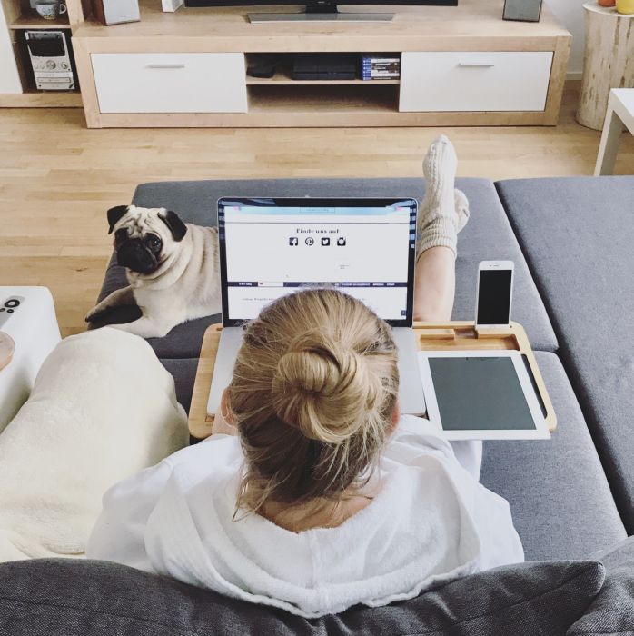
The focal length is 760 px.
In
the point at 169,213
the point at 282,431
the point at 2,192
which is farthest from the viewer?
the point at 2,192

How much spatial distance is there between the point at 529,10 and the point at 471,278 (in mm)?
2101

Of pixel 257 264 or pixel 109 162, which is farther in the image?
pixel 109 162

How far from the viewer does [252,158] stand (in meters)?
3.35

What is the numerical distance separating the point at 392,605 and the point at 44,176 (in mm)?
2880

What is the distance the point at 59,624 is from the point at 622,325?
4.78ft

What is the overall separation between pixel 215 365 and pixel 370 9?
2775 millimetres

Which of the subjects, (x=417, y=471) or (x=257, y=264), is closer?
(x=417, y=471)

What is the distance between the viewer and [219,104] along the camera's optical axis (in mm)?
3568

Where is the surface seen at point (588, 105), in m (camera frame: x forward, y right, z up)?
(3.53, 1.27, 0.99)

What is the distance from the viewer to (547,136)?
3.50 meters

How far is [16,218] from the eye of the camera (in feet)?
9.74

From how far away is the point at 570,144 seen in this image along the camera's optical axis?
3.43m

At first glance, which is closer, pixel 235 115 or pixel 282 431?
pixel 282 431

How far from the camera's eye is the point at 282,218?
1.40 m

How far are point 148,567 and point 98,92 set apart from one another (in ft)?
10.0

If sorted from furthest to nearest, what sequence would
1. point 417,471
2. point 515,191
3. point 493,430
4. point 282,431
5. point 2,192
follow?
point 2,192 > point 515,191 > point 493,430 > point 417,471 > point 282,431

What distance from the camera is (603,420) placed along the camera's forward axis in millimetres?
1540

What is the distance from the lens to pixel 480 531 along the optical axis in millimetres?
894

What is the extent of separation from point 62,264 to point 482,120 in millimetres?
2054

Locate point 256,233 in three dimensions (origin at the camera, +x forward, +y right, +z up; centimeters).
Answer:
(140, -11, 16)

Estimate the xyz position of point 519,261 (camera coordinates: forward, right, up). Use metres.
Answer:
(1.98, 0.53, 0.15)

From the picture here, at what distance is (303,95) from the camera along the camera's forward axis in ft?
12.4
